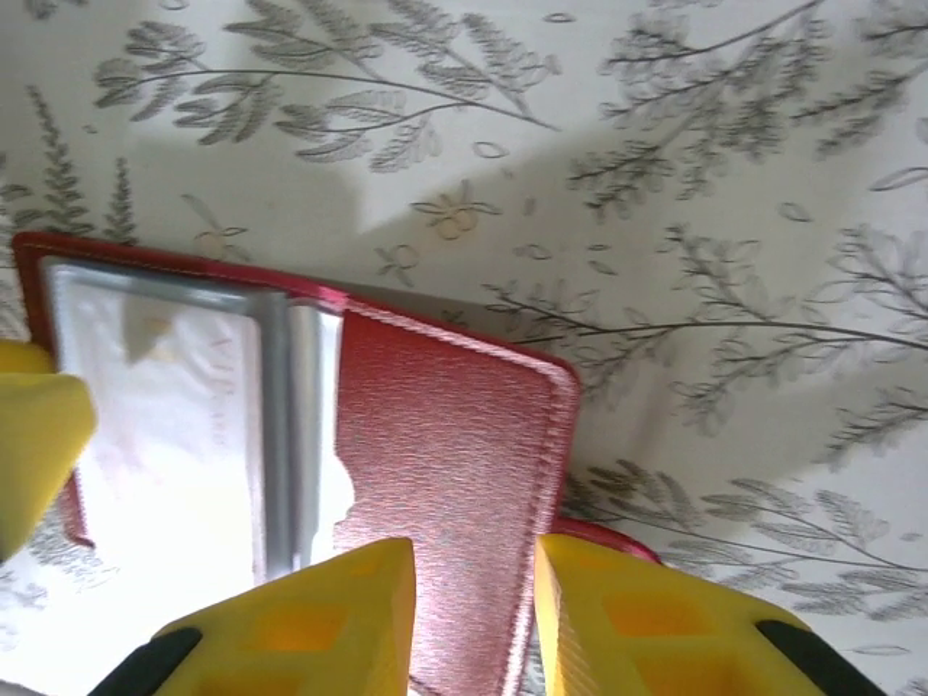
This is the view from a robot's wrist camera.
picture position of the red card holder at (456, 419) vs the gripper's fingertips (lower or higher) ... higher
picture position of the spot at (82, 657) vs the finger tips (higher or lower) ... lower
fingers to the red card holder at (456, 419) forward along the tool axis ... 4 cm
